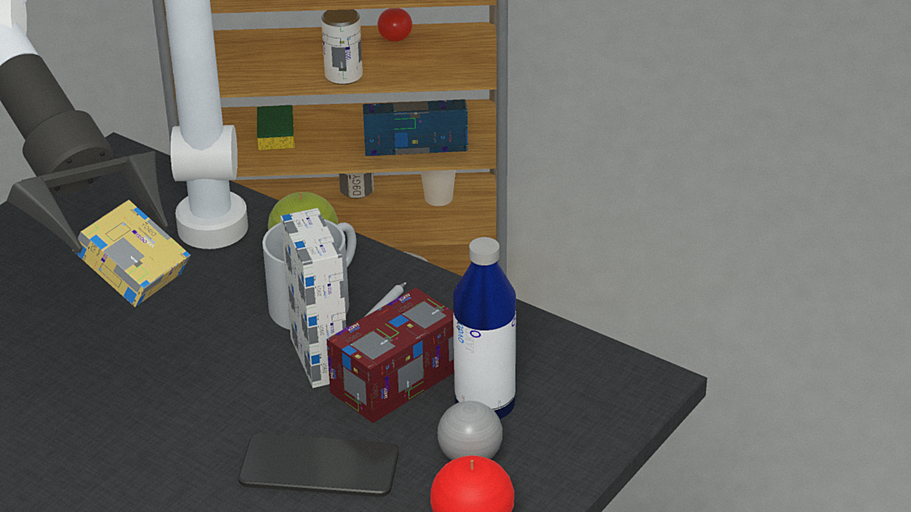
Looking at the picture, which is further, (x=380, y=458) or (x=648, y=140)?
(x=648, y=140)

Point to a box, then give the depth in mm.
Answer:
[391, 355], 1903 mm

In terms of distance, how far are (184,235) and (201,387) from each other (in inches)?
10.45

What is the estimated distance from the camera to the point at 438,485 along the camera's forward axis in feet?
5.800

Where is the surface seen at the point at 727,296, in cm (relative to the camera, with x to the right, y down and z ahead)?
(52.1, 7.7, 351.0)

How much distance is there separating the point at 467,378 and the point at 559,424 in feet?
0.363

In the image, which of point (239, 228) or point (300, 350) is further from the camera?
point (239, 228)

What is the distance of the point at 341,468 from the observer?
6.116 ft

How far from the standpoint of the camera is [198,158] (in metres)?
2.119

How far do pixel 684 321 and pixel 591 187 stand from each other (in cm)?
47.4

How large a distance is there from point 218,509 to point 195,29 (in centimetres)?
54.3

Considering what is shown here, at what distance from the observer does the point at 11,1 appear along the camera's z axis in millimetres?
1662

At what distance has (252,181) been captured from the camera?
11.602ft

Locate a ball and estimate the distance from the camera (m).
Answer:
[470,431], 1.835 m

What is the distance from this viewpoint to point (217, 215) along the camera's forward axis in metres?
2.176

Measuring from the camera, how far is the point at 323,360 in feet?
6.432

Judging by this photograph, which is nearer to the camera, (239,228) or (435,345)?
(435,345)

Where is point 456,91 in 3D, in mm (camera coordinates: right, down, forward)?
(2, -371, 4126)

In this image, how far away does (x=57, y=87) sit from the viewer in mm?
1641
